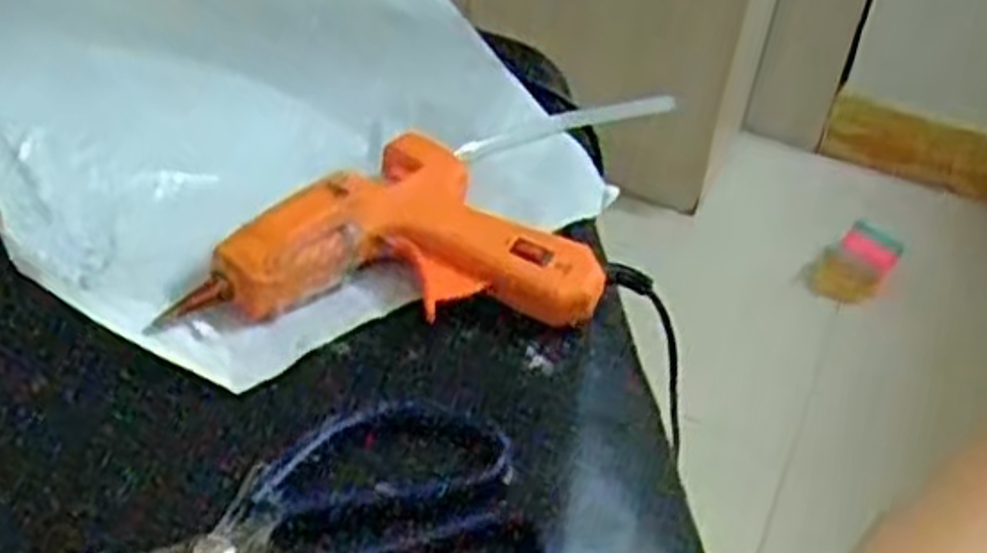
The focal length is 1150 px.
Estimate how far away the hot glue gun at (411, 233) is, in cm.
45.7
